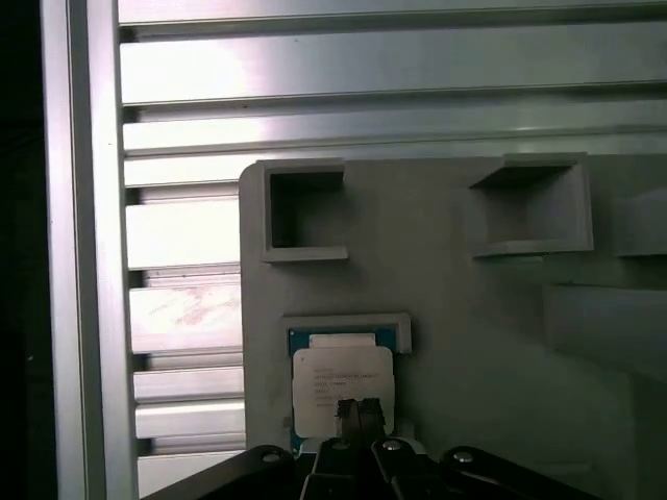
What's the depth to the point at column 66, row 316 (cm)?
19.4

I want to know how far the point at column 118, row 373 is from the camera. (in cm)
19.5

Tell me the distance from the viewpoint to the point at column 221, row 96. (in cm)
20.0

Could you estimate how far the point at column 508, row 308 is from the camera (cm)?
19.3

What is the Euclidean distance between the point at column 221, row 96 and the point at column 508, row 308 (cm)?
17.0

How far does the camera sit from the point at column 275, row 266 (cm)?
19.2

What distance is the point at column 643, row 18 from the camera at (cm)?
20.6

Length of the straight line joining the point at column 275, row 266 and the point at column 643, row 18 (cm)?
22.1

